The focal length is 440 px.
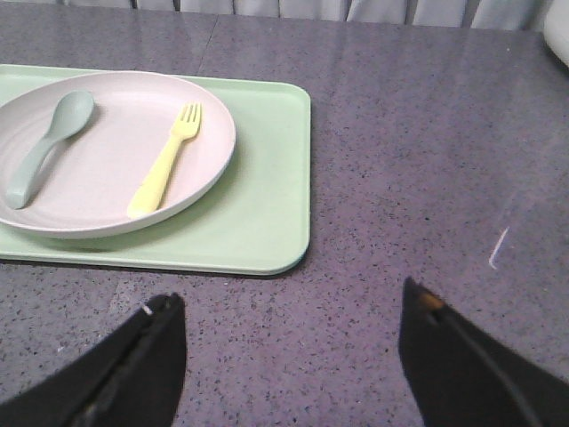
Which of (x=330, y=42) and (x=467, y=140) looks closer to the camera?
(x=467, y=140)

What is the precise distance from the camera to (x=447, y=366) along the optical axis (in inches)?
3.40

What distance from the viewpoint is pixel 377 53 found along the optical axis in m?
0.587

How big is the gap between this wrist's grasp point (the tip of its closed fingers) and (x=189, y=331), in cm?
18.8

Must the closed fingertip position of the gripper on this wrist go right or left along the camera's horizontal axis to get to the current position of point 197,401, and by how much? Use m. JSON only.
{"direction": "left", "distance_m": 0.052}

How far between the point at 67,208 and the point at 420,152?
324mm

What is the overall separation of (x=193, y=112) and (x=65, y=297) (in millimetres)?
229

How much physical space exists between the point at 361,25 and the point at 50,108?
43.9cm

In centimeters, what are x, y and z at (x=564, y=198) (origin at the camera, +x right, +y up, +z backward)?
(25.3, 0.4, -39.4)

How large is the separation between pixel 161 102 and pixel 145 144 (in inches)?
2.86

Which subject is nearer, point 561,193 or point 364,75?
point 561,193

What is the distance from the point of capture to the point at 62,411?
0.214 ft

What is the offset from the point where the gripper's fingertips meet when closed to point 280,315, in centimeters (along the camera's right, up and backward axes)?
(-0.4, -4.4, -18.1)

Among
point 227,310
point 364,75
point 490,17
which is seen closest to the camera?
point 227,310

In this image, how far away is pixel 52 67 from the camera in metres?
0.499

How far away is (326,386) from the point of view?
0.264m

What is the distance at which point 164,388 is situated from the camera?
99 mm

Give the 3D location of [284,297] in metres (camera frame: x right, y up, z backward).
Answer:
(0.002, -0.066, -0.307)

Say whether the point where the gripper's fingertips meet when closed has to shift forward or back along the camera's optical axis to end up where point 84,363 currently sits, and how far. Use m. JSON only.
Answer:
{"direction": "back", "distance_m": 0.036}

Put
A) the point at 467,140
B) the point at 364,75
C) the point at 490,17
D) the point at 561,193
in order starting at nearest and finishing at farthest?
1. the point at 561,193
2. the point at 467,140
3. the point at 364,75
4. the point at 490,17

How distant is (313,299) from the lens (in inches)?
12.10

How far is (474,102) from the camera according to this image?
50.7 cm

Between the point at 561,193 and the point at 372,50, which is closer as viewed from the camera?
the point at 561,193

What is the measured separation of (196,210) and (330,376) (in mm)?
168

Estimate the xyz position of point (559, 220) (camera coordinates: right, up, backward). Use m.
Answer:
(0.235, -0.014, -0.374)

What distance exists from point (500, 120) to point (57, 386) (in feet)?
1.664

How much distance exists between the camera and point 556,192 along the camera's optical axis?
1.311 feet
